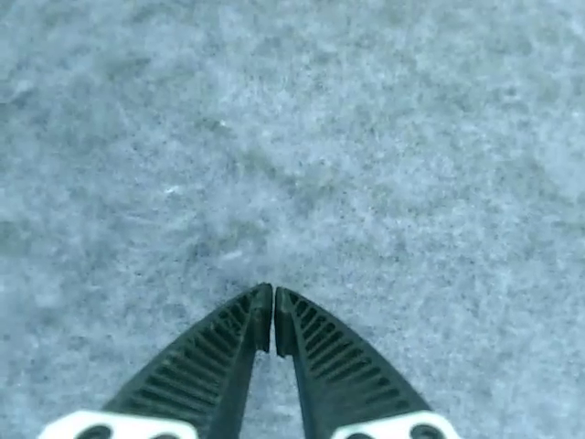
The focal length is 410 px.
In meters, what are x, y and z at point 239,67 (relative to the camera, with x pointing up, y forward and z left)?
(0.054, 0.146, 0.023)

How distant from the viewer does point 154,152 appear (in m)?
0.143

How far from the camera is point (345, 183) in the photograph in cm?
13.9

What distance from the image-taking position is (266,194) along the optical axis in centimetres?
13.9

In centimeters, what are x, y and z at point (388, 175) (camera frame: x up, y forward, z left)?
(1.5, 13.9, -2.9)

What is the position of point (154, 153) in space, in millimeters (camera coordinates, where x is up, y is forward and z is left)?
(23, 143, 52)

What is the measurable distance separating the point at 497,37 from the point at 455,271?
0.276 ft

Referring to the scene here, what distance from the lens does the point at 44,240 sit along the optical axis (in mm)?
139

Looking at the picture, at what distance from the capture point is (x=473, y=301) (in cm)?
13.2

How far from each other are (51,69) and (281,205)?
0.318 feet

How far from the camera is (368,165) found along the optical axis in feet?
0.459

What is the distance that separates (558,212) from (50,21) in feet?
0.628

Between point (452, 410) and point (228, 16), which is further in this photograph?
point (228, 16)

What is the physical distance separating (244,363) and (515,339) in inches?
3.40

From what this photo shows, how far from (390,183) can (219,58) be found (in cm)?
7.5

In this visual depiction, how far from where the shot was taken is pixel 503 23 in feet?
0.480

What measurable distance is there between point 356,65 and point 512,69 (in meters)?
0.054

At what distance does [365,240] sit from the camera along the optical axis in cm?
13.6

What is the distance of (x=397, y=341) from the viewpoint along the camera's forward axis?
0.430ft
